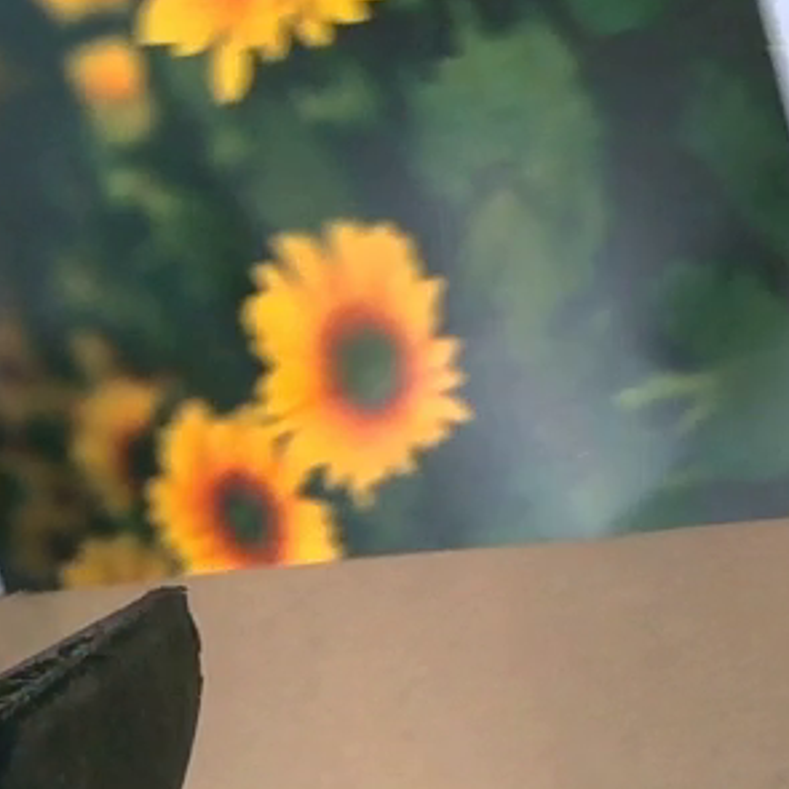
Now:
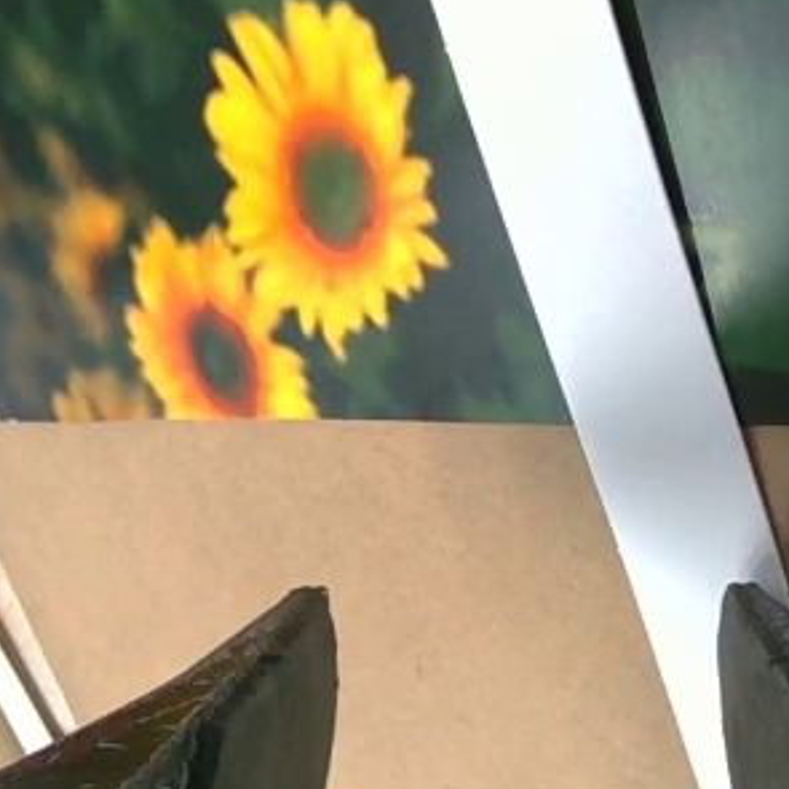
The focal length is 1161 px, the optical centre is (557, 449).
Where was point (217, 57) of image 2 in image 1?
[259, 268]
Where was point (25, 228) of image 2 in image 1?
[48, 418]
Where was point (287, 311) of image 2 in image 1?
[316, 469]
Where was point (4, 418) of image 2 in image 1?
[6, 592]
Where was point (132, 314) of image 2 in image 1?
[155, 485]
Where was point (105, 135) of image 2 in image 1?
[144, 333]
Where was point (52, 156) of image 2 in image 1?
[85, 355]
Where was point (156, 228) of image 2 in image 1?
[187, 409]
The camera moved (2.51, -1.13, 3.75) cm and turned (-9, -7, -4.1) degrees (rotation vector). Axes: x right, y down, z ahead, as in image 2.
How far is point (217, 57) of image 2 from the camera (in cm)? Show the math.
Same point in image 1: (259, 268)
Lens distortion: small
Without the rotation = (259, 268) rotated by (9, 7, 4.1) degrees = (418, 65)
Parallax in x = 418 - 217 = 201 px
Pixels from centre = 418 - 557 = -139 px
Depth = (focal length * move right - pixels from centre * move ahead) / parallax = (1161 * 2.51 - (-139) * 3.75) / 201 = (2914.11 - (-521.25)) / 201 = 3435.36 / 201 = 17.1 cm
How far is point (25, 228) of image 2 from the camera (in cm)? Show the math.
Same point in image 1: (48, 418)
Lens distortion: small
Without the rotation = (48, 418) rotated by (9, 7, 4.1) degrees = (212, 208)
Parallax in x = 212 - 25 = 187 px
Pixels from centre = 212 - 557 = -345 px
Depth = (focal length * move right - pixels from centre * move ahead) / parallax = (1161 * 2.51 - (-345) * 3.75) / 187 = (2914.11 - (-1293.75)) / 187 = 4207.86 / 187 = 22.5 cm
